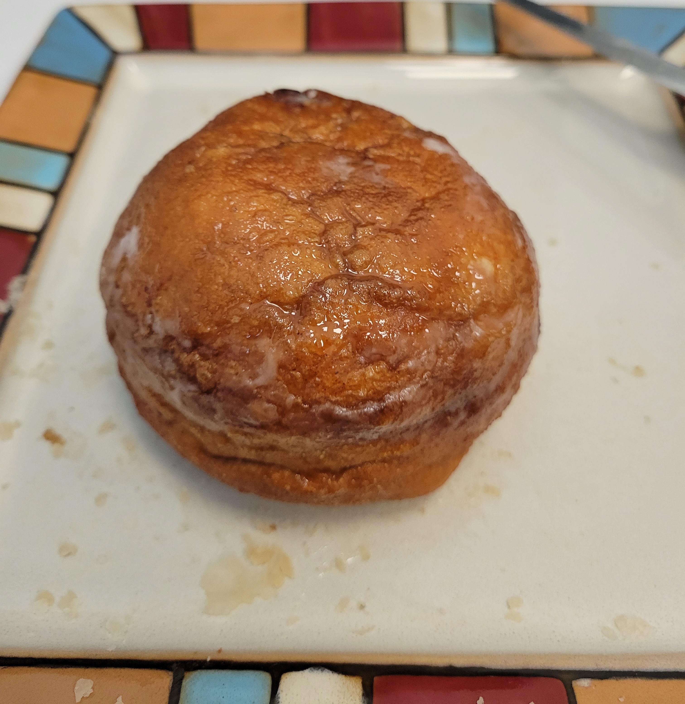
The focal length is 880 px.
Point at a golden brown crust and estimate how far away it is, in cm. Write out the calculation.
Location: (318, 302)
Edges: (114, 231), (526, 365)
Span in pixels = √((526 − 114)² + (365 − 231)²) = 433 px
Physical span ≈ 9.2 cm
Distance = focal length × physical span / span in pixels = 880 × 9.2 / 433 = 18.7 cm
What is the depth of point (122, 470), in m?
0.214
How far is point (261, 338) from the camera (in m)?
0.181
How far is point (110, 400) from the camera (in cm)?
22.2
